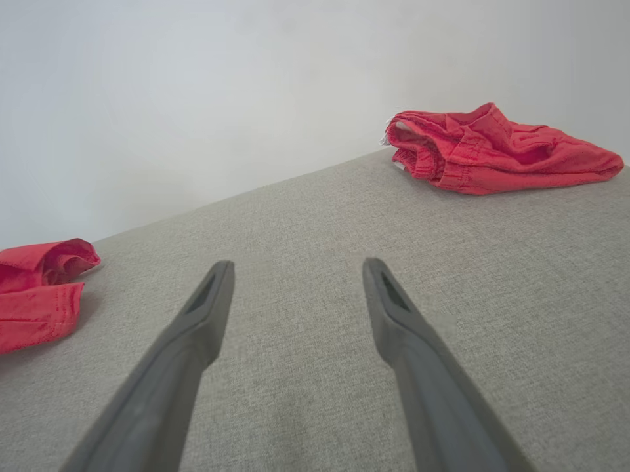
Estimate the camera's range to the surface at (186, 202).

0.602 meters

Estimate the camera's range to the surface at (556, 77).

0.597 meters

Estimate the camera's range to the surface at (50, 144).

0.525 meters

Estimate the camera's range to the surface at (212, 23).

0.494 meters

